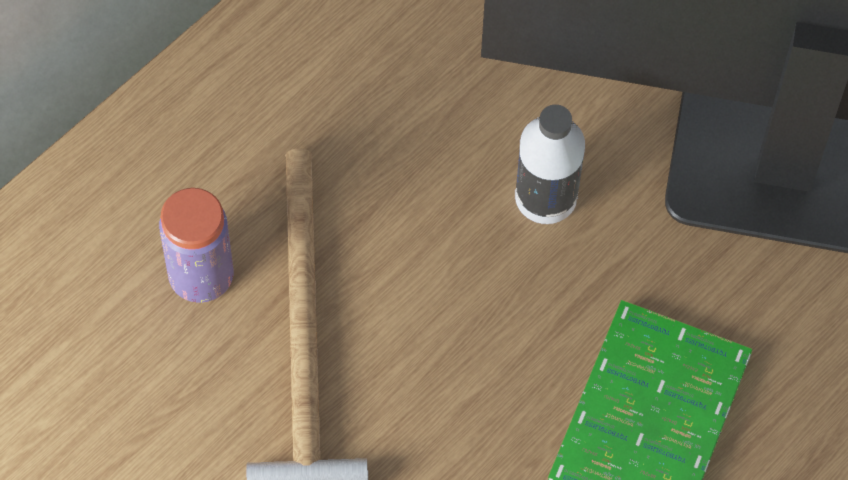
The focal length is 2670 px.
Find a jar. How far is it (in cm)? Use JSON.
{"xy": [196, 245], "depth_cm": 241.7}
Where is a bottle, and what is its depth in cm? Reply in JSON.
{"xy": [550, 166], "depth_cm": 246.8}
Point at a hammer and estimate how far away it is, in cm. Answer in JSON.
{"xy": [304, 342], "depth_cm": 249.0}
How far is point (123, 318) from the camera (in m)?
2.526
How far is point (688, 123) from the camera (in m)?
2.610
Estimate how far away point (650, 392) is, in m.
2.488
